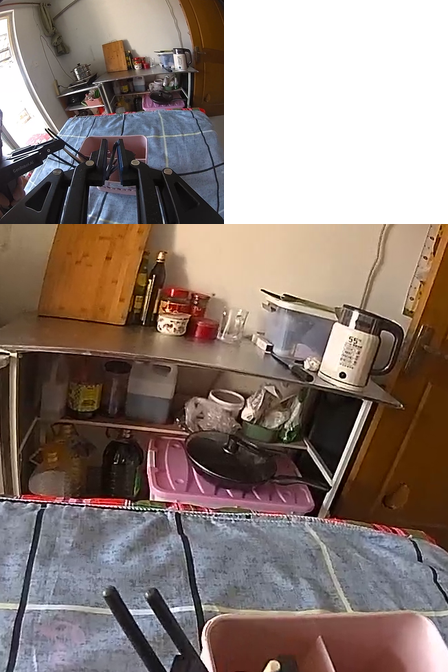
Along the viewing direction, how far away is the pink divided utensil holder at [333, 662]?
0.22 metres
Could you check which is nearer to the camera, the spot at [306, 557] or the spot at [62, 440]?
the spot at [306, 557]
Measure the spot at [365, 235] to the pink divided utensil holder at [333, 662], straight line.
1.61 metres
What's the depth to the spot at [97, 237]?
1.25 metres
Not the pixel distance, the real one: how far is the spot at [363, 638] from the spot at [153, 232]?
1.44 metres
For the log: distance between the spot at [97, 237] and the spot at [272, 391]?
0.80 metres
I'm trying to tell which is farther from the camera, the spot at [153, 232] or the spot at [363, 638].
the spot at [153, 232]
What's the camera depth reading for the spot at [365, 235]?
1.42 metres
